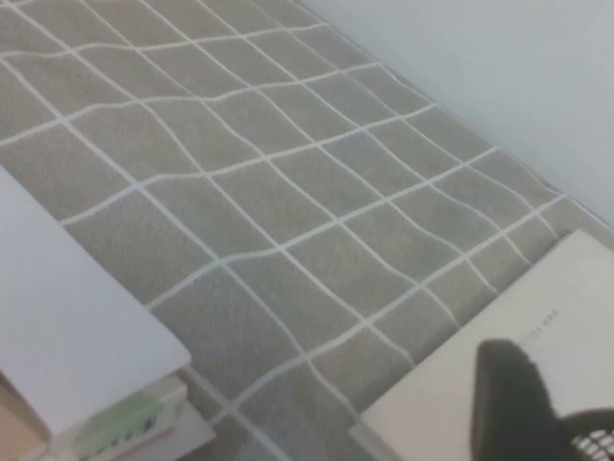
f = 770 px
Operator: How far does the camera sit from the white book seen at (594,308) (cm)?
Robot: Around 34.6 cm.
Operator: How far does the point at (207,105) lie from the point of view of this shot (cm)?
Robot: The camera is 36.6 cm from the point at (207,105).
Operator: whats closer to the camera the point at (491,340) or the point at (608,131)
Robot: The point at (491,340) sits closer.
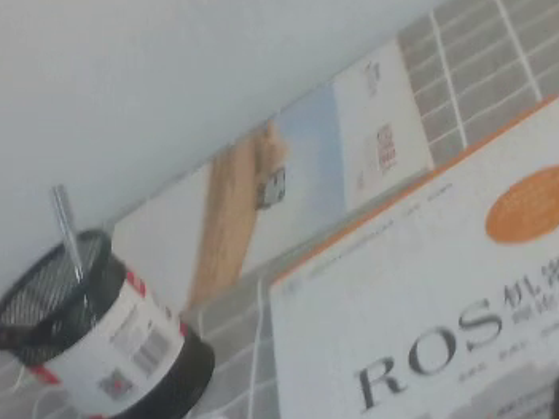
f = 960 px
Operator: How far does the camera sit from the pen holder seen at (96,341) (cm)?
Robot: Around 50.8 cm.
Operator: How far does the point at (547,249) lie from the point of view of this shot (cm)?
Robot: The camera is 41.4 cm from the point at (547,249).
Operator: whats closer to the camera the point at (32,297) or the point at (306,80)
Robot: The point at (32,297) sits closer.
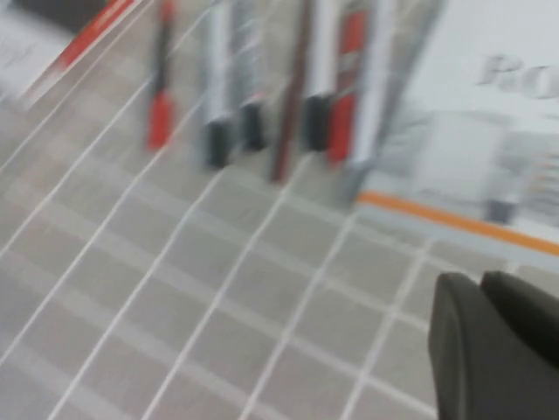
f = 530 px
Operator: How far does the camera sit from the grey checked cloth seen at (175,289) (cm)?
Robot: Around 32.3 cm.
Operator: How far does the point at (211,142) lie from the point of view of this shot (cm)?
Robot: The camera is 37.2 cm from the point at (211,142).
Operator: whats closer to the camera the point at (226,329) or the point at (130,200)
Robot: The point at (226,329) sits closer.
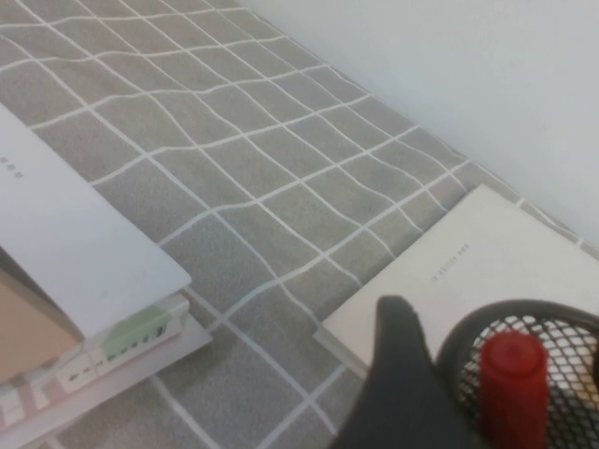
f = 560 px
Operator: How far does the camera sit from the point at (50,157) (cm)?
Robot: Around 23.4 cm.
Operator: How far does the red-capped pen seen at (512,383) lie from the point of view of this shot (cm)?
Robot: The camera is 7.8 cm from the red-capped pen seen at (512,383).
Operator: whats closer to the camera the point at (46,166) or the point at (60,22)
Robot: The point at (46,166) sits closer.
